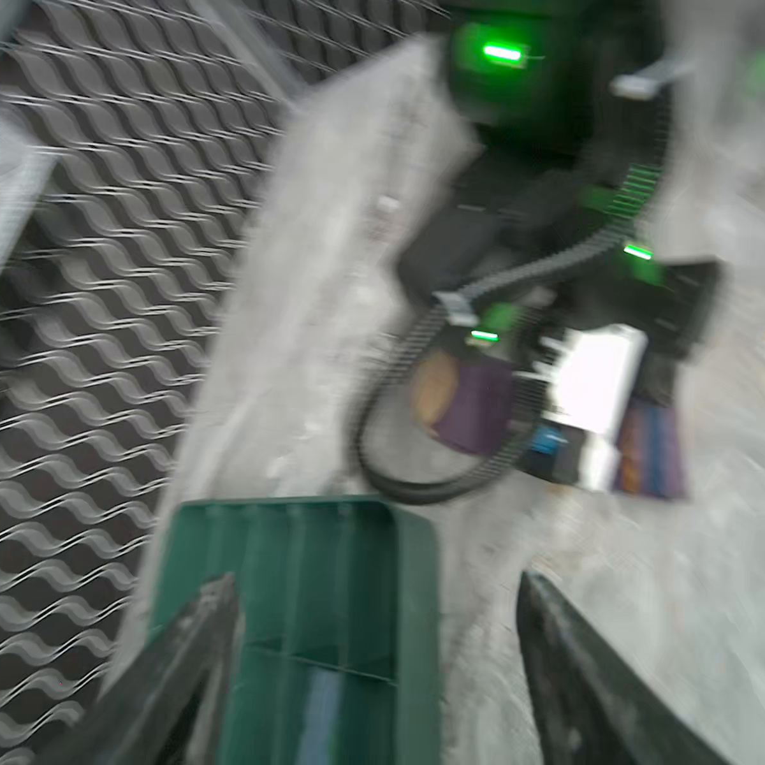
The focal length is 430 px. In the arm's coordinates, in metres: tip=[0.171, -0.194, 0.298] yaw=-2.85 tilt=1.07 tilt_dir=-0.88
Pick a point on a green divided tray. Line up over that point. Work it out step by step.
Green divided tray: at (335, 683)
Going straight down, the gripper lands at: (605, 595)
Error right in the image ≈ -0.198 m
Error up in the image ≈ -0.057 m
Image right, in the arm's axes = (cos(yaw), sin(yaw)) = (cos(-2.85), sin(-2.85)) = (-0.958, -0.287)
Image up, in the arm's axes = (-sin(yaw), cos(yaw)) = (0.287, -0.958)
Move = error right × image right + error up × image up = -0.198 × (-0.958, -0.287) + (-0.057) × (0.287, -0.958) = (0.173, 0.111) m
Goal = tip + move = (0.171, -0.194) + (0.173, 0.111) = (0.344, -0.083) m
Length of the move = √(0.173² + 0.111²) = 0.206 m
Lined up already (within 0.02 m)? 0.206 ≥ 0.02, so no
